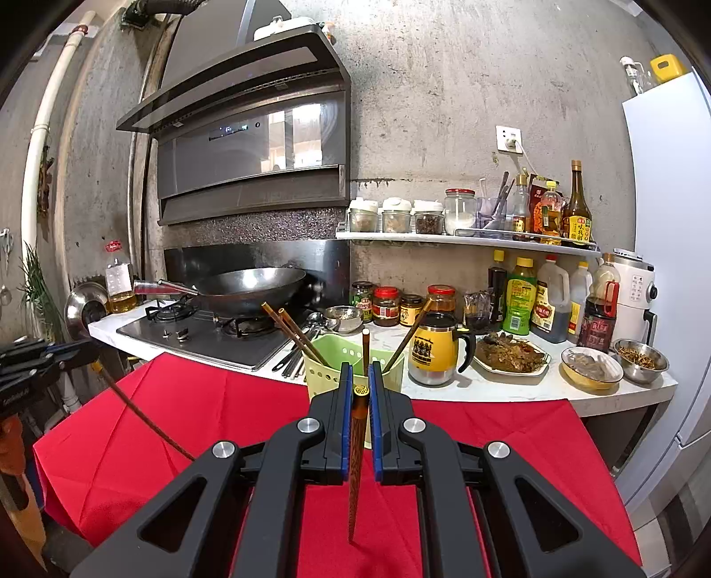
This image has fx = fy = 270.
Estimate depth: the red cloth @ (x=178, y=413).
15.9 inches
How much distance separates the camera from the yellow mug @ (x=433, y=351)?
19.6 inches
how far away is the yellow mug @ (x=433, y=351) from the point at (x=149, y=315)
38.4 inches
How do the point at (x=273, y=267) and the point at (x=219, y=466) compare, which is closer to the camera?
The point at (x=219, y=466)
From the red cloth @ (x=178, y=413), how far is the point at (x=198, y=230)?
33.6 inches
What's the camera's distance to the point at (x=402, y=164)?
29.9 inches
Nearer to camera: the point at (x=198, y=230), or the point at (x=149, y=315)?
The point at (x=149, y=315)
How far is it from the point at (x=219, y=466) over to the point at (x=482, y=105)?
38.8 inches
